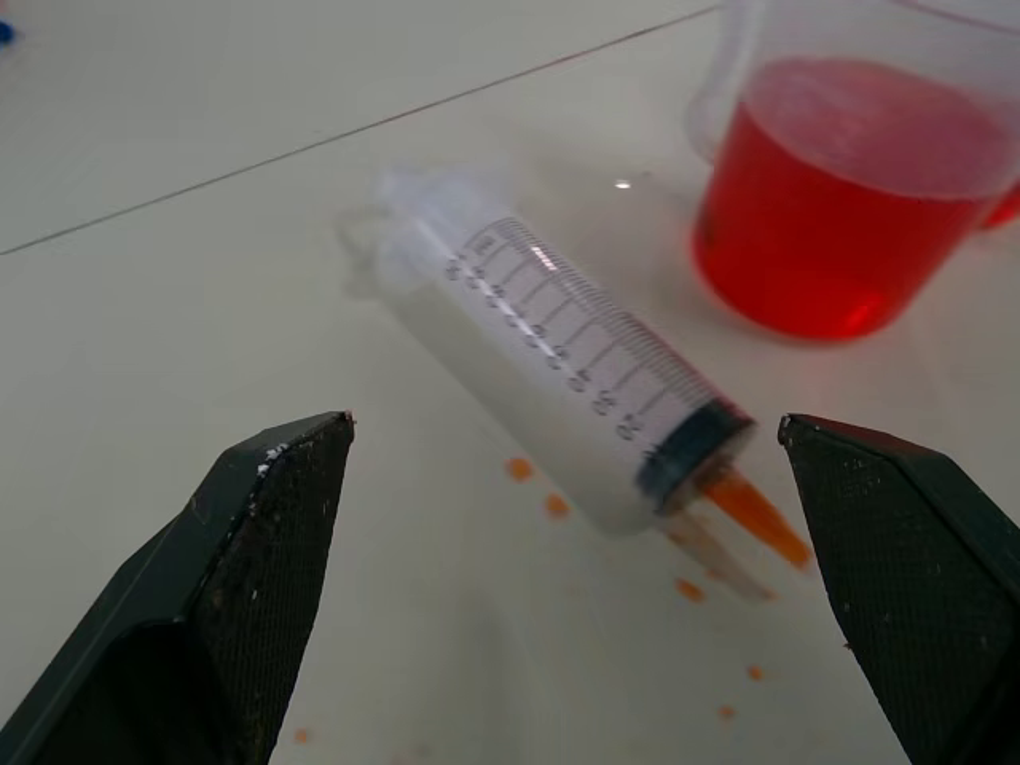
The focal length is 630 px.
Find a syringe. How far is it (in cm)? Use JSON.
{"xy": [617, 418], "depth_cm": 17.2}
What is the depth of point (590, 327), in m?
0.179
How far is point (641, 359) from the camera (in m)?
0.173
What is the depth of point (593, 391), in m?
0.174
